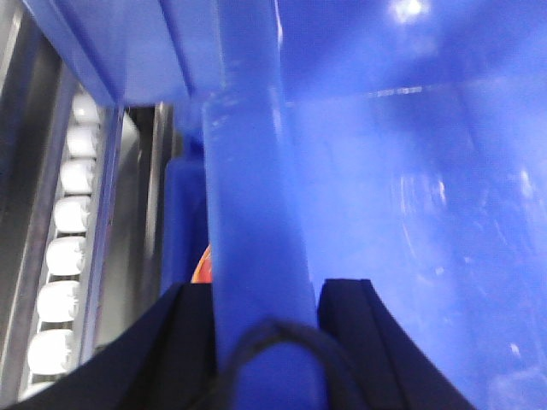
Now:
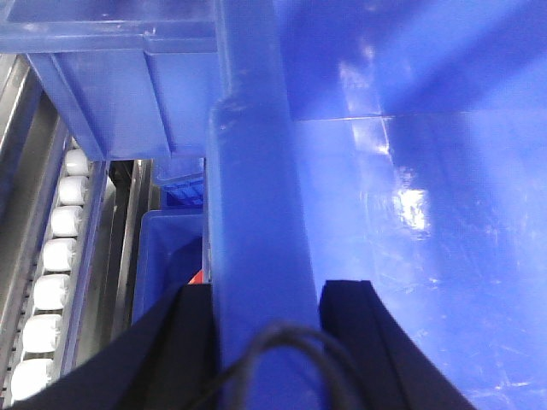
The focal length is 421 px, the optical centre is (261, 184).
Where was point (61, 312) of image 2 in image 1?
[78, 277]
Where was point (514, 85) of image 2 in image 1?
out of view
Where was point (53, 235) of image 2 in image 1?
[65, 192]
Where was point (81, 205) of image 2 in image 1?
[94, 158]
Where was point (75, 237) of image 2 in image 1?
[89, 195]
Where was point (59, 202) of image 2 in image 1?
[69, 154]
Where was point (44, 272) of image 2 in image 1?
[57, 235]
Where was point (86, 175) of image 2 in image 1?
[97, 123]
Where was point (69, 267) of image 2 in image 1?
[84, 228]
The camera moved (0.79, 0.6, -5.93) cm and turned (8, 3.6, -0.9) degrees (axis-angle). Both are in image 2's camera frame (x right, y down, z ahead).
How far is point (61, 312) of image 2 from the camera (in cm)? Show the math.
Same point in image 1: (78, 277)
Lens distortion: small
With the camera's turn undone = (78, 277) rotated by (-8, -3.6, 0.9) degrees = (35, 342)
Parallax in y = 342 - 312 = 30 px
Pixels from centre = 342 - 184 = 158 px
Depth = (focal length × move down - pixels from centre × move ahead) / parallax = (421 × 0.6 - 158 × (-5.93)) / 30 = (252.6 - (-936.94)) / 30 = 1189.54 / 30 = 39.7 cm
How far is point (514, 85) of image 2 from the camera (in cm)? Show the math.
Same point in image 1: out of view, so can't triangulate
Depth ≈ 29.8 cm
